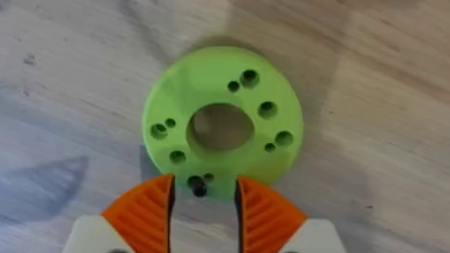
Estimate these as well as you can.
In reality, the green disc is 9.0 cm wide.
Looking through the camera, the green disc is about 17.3 cm away.
